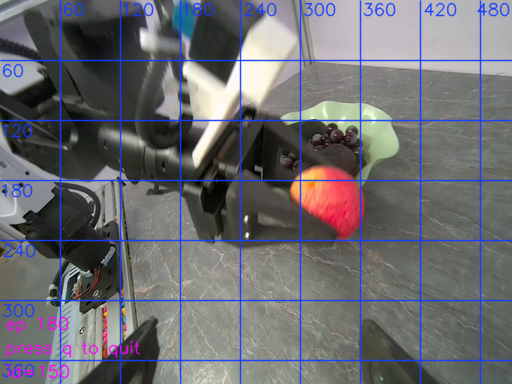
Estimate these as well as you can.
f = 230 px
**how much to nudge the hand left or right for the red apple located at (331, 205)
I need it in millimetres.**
right 53 mm

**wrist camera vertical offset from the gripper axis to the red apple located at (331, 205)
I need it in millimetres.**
up 13 mm

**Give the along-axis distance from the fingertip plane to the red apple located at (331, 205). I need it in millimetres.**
78 mm

